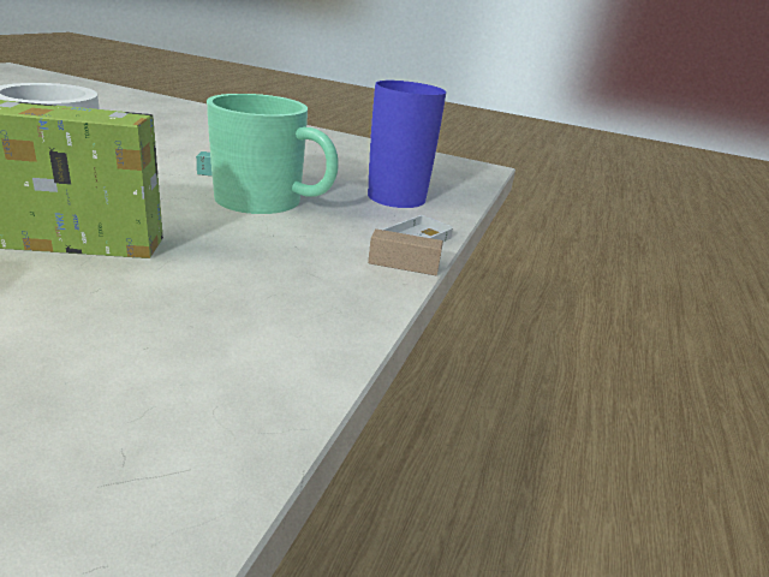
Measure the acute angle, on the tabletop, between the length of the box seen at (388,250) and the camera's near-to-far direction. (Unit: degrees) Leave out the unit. 84
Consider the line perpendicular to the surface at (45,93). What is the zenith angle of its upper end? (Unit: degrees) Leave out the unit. 90
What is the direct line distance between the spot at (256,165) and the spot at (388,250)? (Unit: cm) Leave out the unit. 14
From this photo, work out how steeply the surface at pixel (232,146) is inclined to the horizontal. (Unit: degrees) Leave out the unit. 88
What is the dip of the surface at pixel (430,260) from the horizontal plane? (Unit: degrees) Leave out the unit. 90
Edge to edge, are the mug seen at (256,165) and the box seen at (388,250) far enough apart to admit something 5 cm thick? Yes
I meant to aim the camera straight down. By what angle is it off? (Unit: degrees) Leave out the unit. 62
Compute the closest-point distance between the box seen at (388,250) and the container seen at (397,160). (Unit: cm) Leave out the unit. 11
